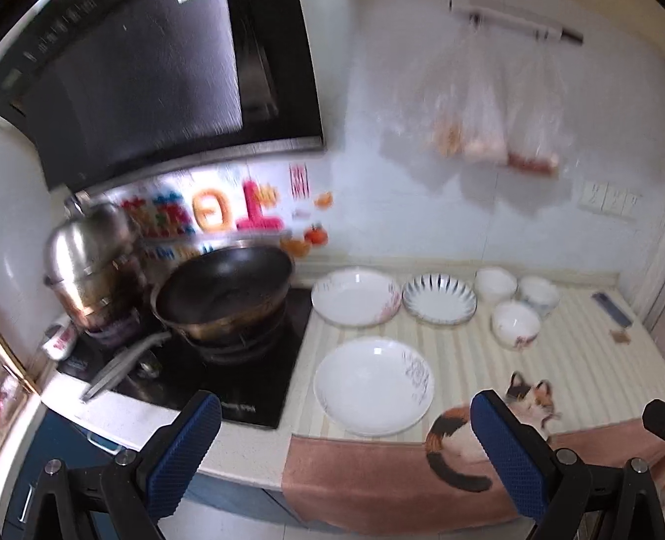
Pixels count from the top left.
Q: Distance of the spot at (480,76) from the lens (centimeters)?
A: Roughly 44.5 centimeters.
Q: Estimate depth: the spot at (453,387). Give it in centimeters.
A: Looks like 49.5 centimeters.
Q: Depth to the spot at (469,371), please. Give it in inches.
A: It's roughly 20.5 inches from the lens.
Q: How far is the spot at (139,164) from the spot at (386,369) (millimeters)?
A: Around 743 millimeters.
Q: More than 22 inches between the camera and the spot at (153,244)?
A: Yes.
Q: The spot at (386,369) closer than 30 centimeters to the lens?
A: No.
